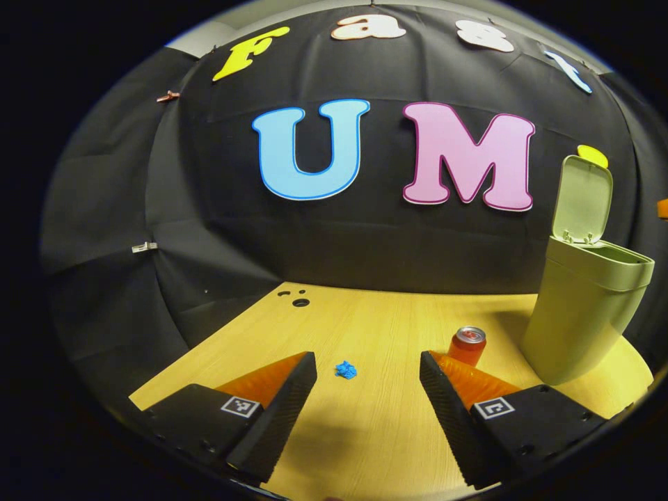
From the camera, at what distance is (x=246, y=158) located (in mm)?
604

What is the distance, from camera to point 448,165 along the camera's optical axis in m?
0.47

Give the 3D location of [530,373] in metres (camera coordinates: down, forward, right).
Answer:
(0.279, 0.240, 0.376)

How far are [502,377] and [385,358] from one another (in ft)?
0.81

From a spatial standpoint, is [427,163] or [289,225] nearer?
[427,163]

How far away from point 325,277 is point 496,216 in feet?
1.84

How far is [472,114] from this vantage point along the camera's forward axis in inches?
15.39

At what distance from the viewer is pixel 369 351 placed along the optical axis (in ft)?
1.39

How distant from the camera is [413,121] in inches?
18.07

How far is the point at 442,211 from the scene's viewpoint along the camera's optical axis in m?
0.52

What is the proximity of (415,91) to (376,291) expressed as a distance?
2.314 ft

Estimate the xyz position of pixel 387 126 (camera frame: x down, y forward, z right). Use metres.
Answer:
(-0.368, 0.486, 0.126)

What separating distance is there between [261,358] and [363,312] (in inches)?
12.03

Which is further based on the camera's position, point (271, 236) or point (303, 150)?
point (271, 236)

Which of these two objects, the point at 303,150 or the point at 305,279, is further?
the point at 305,279

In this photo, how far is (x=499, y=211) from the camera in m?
0.46

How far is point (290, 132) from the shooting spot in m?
0.54

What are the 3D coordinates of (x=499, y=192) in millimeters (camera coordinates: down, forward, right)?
(-176, 434, 412)

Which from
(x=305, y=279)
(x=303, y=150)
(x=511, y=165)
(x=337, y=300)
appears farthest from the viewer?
(x=305, y=279)

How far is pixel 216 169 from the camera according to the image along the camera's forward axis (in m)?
0.64

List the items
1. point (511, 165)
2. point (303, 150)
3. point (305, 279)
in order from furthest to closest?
1. point (305, 279)
2. point (303, 150)
3. point (511, 165)

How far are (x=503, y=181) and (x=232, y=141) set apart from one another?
80.8cm

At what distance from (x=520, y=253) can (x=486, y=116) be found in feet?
1.46
